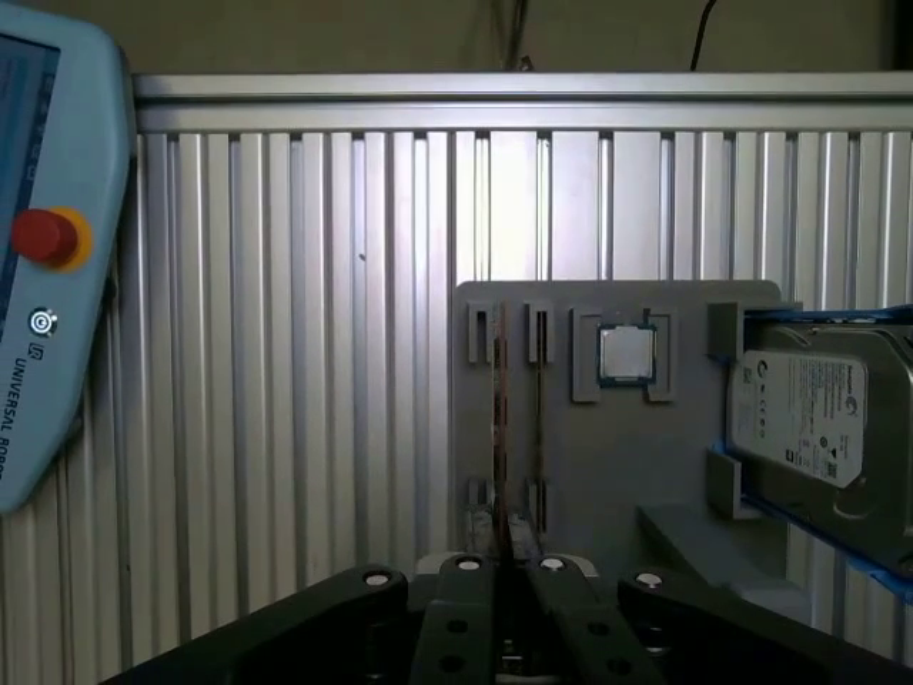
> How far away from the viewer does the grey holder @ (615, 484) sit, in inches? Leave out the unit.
14.1
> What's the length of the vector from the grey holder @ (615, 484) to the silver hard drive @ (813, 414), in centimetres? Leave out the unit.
12.7
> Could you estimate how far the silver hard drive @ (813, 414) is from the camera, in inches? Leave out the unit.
10.5
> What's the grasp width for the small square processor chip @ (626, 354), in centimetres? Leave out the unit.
3.4
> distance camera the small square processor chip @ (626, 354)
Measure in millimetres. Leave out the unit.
343
